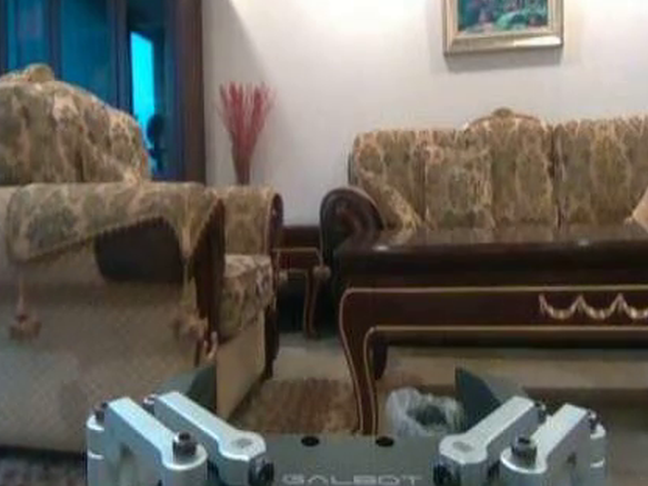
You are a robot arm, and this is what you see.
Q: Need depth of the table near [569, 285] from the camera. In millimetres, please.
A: 1528
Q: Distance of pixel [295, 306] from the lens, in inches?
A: 115.2
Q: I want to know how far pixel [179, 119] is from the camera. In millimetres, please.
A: 3488
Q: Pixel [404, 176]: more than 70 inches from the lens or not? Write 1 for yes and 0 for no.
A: 1
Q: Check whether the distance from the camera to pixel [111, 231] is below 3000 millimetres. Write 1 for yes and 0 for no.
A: 1
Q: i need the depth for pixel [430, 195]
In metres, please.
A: 3.129
